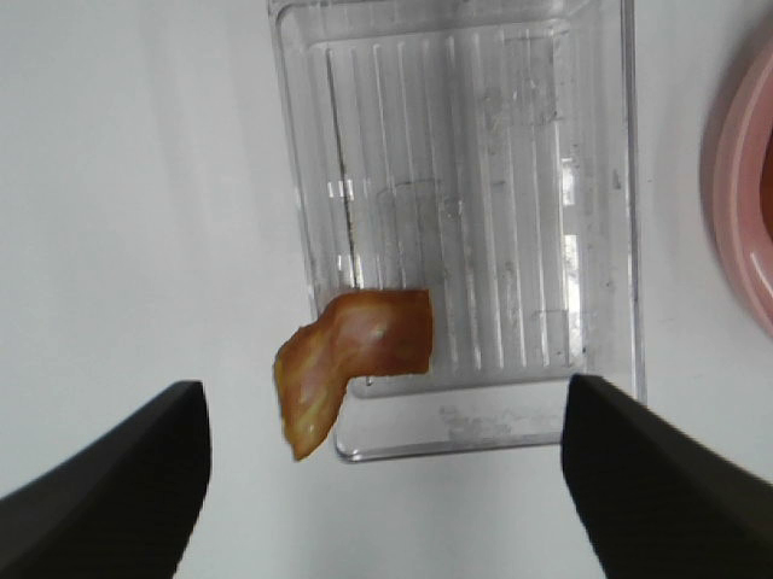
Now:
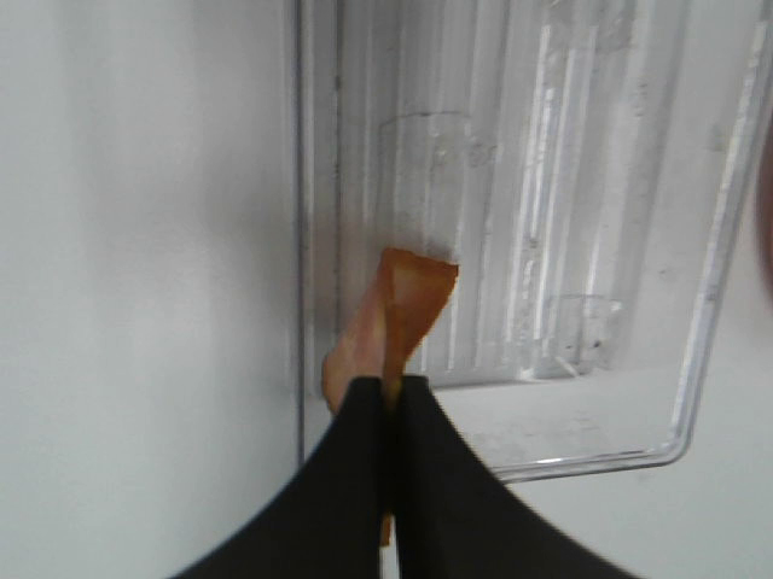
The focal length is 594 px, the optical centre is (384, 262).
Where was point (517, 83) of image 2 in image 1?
[474, 154]
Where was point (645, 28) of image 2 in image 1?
[568, 102]
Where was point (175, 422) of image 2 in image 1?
[254, 420]
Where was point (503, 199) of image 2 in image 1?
[477, 238]
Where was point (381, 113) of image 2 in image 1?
[376, 186]
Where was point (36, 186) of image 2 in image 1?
[158, 257]
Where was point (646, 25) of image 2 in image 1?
[569, 100]
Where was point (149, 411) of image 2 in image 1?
[235, 411]
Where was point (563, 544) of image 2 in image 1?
on the gripper
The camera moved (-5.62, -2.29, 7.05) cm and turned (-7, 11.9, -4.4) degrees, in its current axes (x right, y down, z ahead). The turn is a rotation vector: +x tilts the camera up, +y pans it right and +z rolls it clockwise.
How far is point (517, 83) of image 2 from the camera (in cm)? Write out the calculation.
Same point in image 1: (474, 154)
Lens distortion: small
Corrected for the turn = (474, 154) rotated by (7, -11.9, 4.4) degrees = (362, 81)
Parallax in x = 362 − 517 = -155 px
Pixels from centre = 362 − 384 = -22 px
Depth = (focal length × move right − pixels from centre × move ahead) / parallax = (594 × (-5.62) − (-22) × 7.05) / (-155) = (-3338.28 − (-155.1)) / (-155) = -3183.18 / (-155) = 20.5 cm
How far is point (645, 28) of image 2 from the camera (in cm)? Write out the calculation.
Same point in image 1: (568, 102)
Lens distortion: small
Corrected for the turn = (568, 102) rotated by (7, -11.9, 4.4) degrees = (458, 40)
Parallax in x = 458 − 645 = -187 px
Pixels from centre = 458 − 384 = 74 px
Depth = (focal length × move right − pixels from centre × move ahead) / parallax = (594 × (-5.62) − 74 × 7.05) / (-187) = (-3338.28 − 521.7) / (-187) = -3859.98 / (-187) = 20.6 cm
